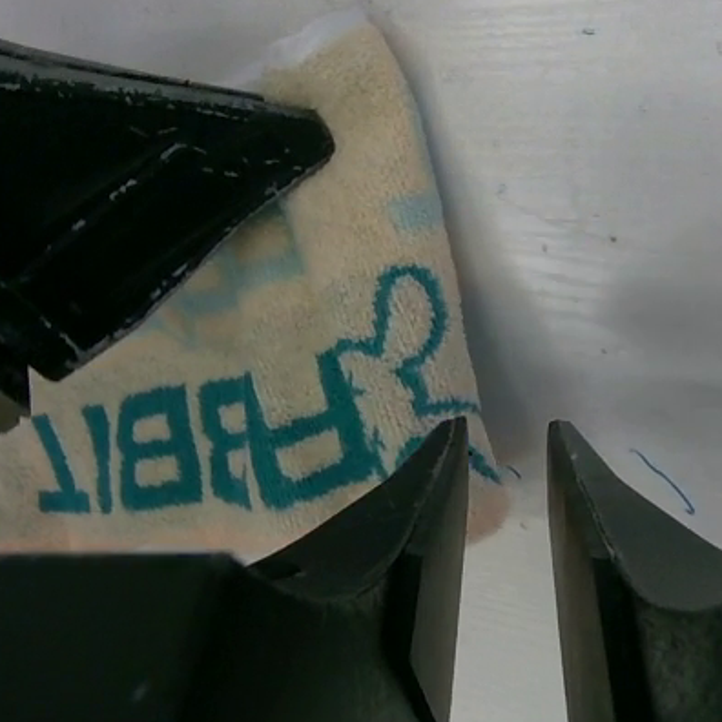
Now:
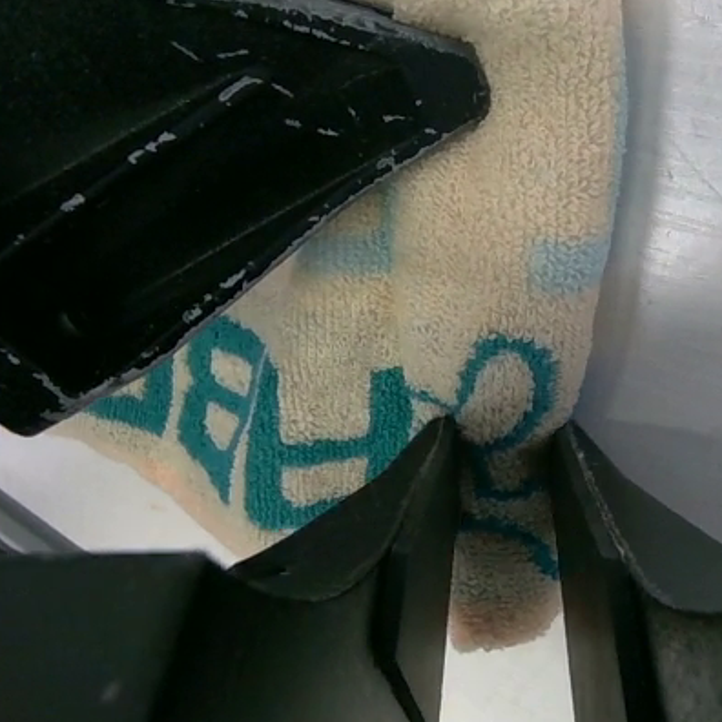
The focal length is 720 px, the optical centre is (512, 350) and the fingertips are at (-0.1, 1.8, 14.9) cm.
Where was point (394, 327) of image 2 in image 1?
[319, 312]
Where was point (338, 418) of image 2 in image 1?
[303, 396]
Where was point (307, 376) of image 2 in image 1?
[271, 368]
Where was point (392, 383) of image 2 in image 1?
[332, 362]
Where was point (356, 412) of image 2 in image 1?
[314, 388]
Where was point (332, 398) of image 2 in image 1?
[294, 380]
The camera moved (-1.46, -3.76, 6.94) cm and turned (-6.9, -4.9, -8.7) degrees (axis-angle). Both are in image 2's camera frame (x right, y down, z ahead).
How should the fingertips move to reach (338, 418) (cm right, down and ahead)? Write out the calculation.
Match in image 1: (303, 396)
Lens distortion: small
With the camera's turn undone = (303, 396) rotated by (6.9, 4.9, 8.7) degrees = (370, 282)
Disparity in y = 282 - 418 = -136 px
Pixels from centre = 282 - 350 = -68 px
Depth = (focal length * move down - pixels from centre * move ahead) / disparity = (720 * (-3.76) - (-68) * 6.94) / (-136) = (-2707.2 - (-471.92)) / (-136) = -2235.28 / (-136) = 16.4 cm
Right of the camera = (x - centre x) * depth / focal length = (338 - 512) * 16.4 / 720 = -4.0 cm
Down from the camera = (y - centre y) * depth / focal length = (418 - 350) * 16.4 / 720 = 1.5 cm
From the fingertips = (right, down, depth) - fingertips = (-4.0, 1.5, 16.4) - (-0.1, 1.8, 14.9) = (-3.9, -0.3, 1.5) cm
Between the fingers? maybe
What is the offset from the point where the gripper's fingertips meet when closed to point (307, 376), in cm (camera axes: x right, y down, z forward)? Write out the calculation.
Match in image 1: (271, 368)
Lens distortion: small
With the camera's turn undone = (271, 368) rotated by (6.9, 4.9, 8.7) degrees = (343, 250)
Disparity in y = 250 - 376 = -126 px
Pixels from centre = 250 - 350 = -100 px
Depth = (focal length * move down - pixels from centre * move ahead) / disparity = (720 * (-3.76) - (-100) * 6.94) / (-126) = (-2707.2 - (-694)) / (-126) = -2013.2 / (-126) = 16.0 cm
Right of the camera = (x - centre x) * depth / focal length = (307 - 512) * 16.0 / 720 = -4.6 cm
Down from the camera = (y - centre y) * depth / focal length = (376 - 350) * 16.0 / 720 = 0.6 cm
From the fingertips = (right, down, depth) - fingertips = (-4.6, 0.6, 16.0) - (-0.1, 1.8, 14.9) = (-4.5, -1.2, 1.1) cm
Between the fingers? no
